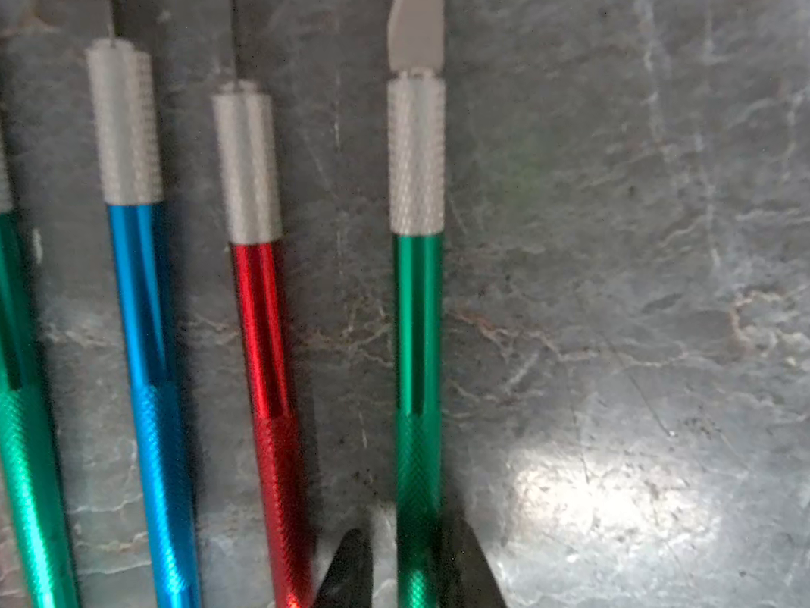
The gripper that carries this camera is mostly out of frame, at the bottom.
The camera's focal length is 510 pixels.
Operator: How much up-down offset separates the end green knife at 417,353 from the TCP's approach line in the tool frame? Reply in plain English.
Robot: The up/down offset of the end green knife at 417,353 from the tool axis, in the end effector's frame, is 1.6 in up.
